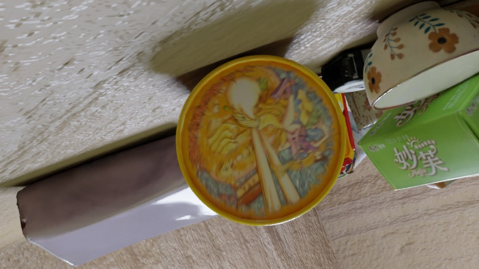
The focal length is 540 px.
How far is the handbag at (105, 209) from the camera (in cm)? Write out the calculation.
Opposite edges: (23, 233), (183, 177)
Physical size ≈ 20.3 cm
Size in the image = √((183 − 23)² + (233 − 177)²) = 170 px
Depth = focal length × physical size ÷ size in the image = 540 × 20.3 ÷ 170 = 64.5 cm
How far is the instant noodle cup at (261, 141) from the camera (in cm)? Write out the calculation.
Opposite edges: (175, 140), (348, 140)
Physical size ≈ 13.6 cm
Size in the image = 348 − 175 = 173 px
Depth = focal length × physical size ÷ size in the image = 540 × 13.6 ÷ 173 = 42.5 cm
